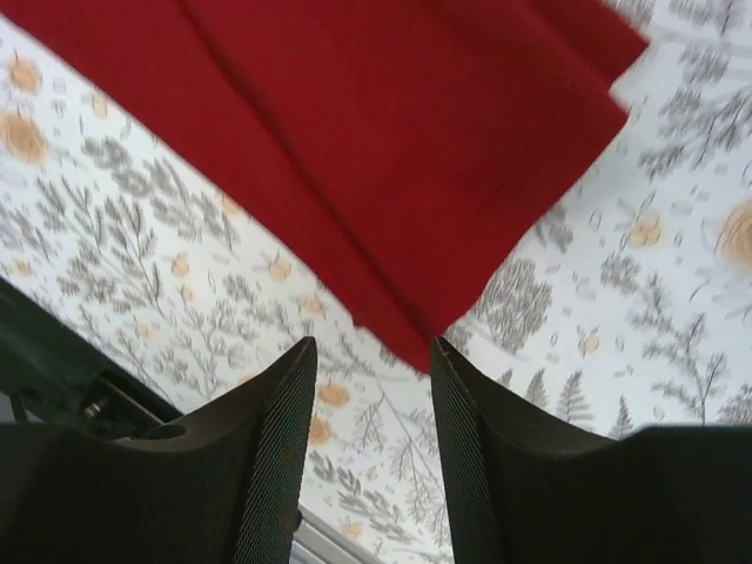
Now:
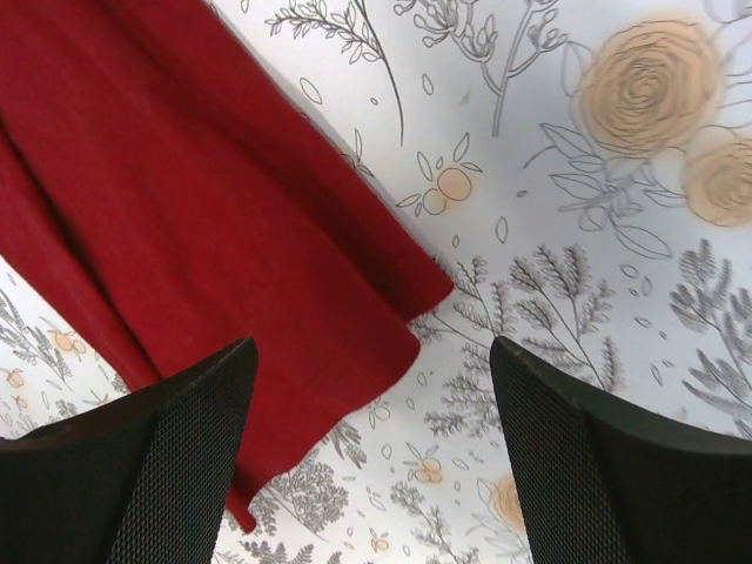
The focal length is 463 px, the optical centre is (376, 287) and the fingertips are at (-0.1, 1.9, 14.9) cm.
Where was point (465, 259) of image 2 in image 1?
out of view
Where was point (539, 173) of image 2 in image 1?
out of view
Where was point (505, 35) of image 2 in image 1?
out of view
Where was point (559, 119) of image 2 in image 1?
out of view
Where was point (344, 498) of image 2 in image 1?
[547, 298]
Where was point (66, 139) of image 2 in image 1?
out of view
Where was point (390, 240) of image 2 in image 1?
out of view
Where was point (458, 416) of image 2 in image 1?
[677, 148]
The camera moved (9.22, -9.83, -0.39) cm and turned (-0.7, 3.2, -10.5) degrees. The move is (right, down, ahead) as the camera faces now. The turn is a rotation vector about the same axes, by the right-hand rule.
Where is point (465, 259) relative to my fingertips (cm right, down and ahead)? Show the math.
In image 1: out of view, so can't triangulate
Depth by eye ≈ 17.8 cm
Right of the camera = (x - centre x) × depth / focal length = (465 - 376) × 17.8 / 463 = 3.4 cm
Down from the camera = (y - centre y) × depth / focal length = (259 - 287) × 17.8 / 463 = -1.1 cm
Offset = (right, down, depth) - fingertips = (3.4, -1.1, 17.8) - (-0.1, 1.9, 14.9) = (3.5, -3.0, 2.9) cm
Between the fingers? no
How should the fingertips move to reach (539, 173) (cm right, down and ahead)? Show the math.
In image 1: out of view, so can't triangulate
Depth by eye ≈ 15.9 cm
Right of the camera = (x - centre x) × depth / focal length = (539 - 376) × 15.9 / 463 = 5.6 cm
Down from the camera = (y - centre y) × depth / focal length = (173 - 287) × 15.9 / 463 = -3.9 cm
Offset = (right, down, depth) - fingertips = (5.6, -3.9, 15.9) - (-0.1, 1.9, 14.9) = (5.7, -5.8, 1.0) cm
Between the fingers? no
